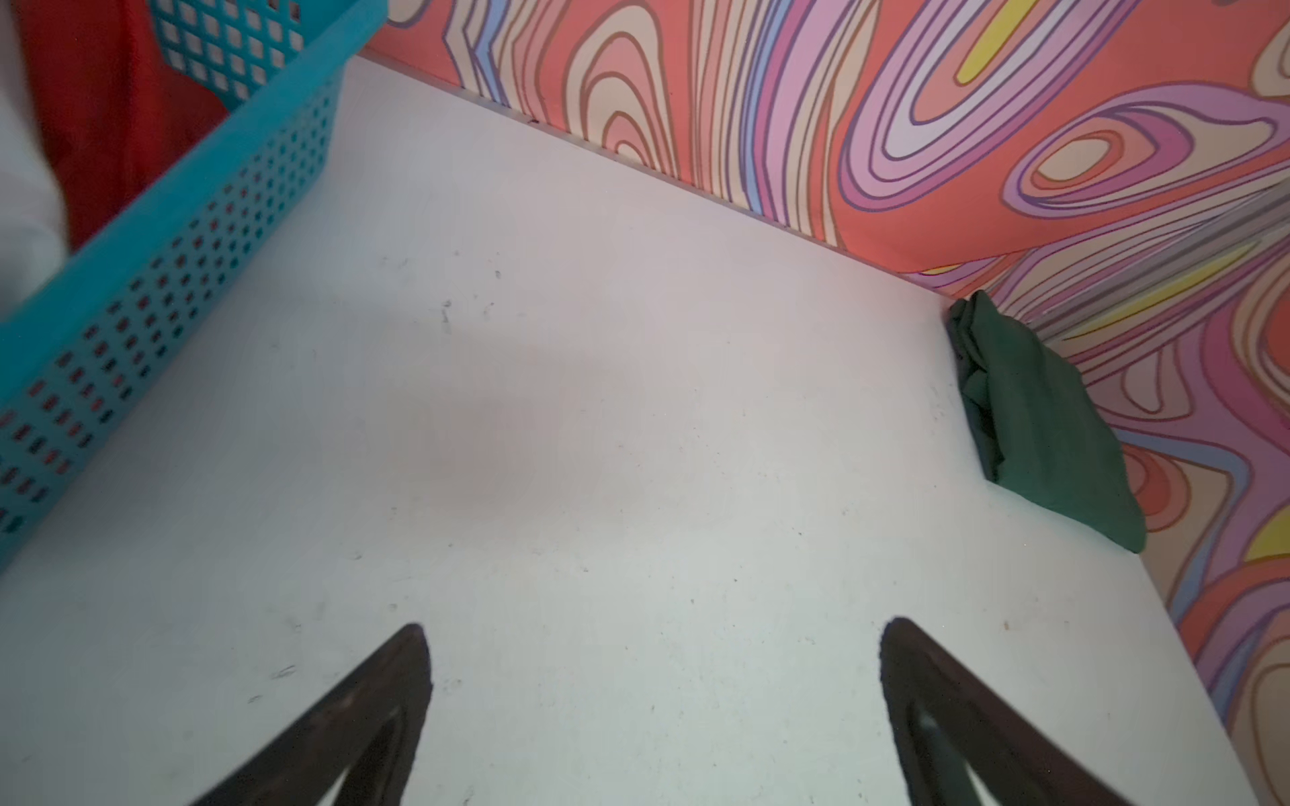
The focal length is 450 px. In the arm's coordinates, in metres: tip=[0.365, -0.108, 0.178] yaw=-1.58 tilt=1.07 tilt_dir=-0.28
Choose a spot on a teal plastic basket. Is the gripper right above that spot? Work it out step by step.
Teal plastic basket: pixel (275, 91)
Spot straight below the gripper: (499, 677)
Gap right in the picture ≈ -0.138 m
Gap up in the picture ≈ 0.191 m
Picture right, in the arm's axes = (cos(yaw), sin(yaw)) = (cos(-1.58), sin(-1.58)) = (-0.009, -1.000)
Picture up, in the arm's axes = (-sin(yaw), cos(yaw)) = (1.000, -0.009)
Move = gap right · picture right + gap up · picture up = -0.138 · (-0.009, -1.000) + 0.191 · (1.000, -0.009) = (0.192, 0.136) m
Goal = tip + move = (0.365, -0.108) + (0.192, 0.136) = (0.557, 0.028) m
Distance to move = √(0.192² + 0.136²) = 0.235 m
Lined up (within 0.02 m)? 0.235 ≥ 0.02, so no
